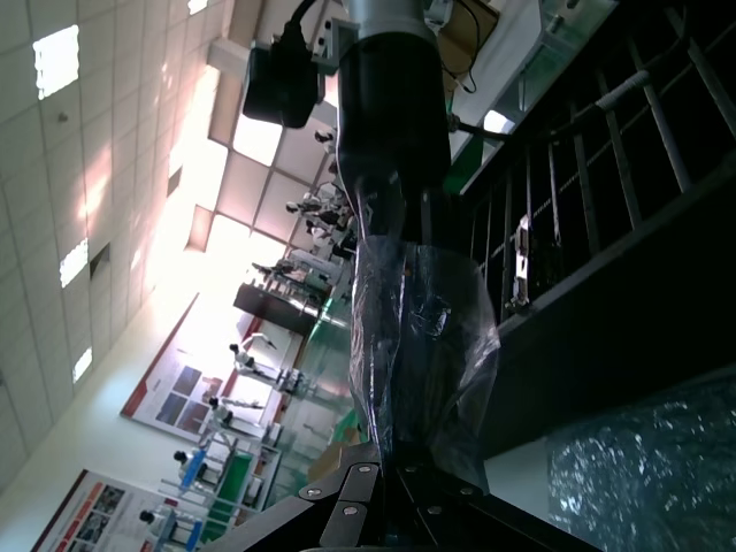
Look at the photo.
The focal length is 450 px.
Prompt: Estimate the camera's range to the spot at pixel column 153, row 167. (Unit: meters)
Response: Around 6.71 meters.

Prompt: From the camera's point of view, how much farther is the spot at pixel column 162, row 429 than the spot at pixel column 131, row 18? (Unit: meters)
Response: Around 2.30 meters.

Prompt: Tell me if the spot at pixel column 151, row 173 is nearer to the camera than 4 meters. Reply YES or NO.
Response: NO.

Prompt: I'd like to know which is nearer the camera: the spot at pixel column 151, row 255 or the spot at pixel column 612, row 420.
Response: The spot at pixel column 612, row 420.

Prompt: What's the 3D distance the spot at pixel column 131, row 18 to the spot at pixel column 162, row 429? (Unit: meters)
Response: Around 5.77 meters.

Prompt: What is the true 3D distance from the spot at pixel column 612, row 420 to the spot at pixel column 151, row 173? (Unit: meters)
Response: Around 7.41 meters.

